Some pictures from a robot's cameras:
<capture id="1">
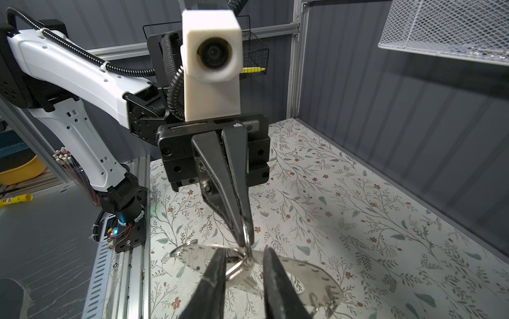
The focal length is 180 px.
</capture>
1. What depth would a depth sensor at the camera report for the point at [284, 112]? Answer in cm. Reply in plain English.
About 97.2 cm.
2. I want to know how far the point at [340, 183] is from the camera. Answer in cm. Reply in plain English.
Close to 59.1 cm.
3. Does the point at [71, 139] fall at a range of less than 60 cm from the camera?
yes
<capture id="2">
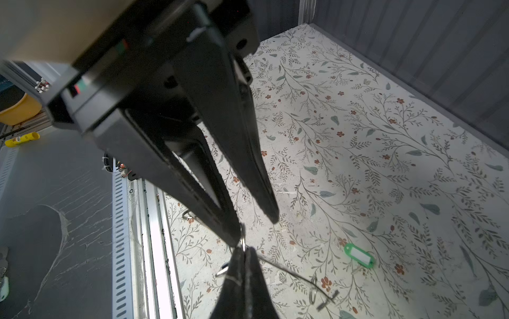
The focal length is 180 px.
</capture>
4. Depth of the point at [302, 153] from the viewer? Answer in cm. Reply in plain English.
About 45.3 cm from the camera.
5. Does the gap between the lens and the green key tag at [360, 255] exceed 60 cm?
no
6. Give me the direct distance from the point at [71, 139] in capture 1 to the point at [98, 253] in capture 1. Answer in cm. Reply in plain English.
Close to 28.8 cm.
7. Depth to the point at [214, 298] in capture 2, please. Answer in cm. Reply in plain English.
Around 32.8 cm.
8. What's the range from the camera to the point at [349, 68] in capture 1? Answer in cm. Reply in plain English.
Roughly 63.6 cm.
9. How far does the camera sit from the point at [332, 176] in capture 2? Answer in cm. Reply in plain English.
I'd estimate 41.7 cm.
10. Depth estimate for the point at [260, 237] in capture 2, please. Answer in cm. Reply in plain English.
Somewhere near 37.0 cm.
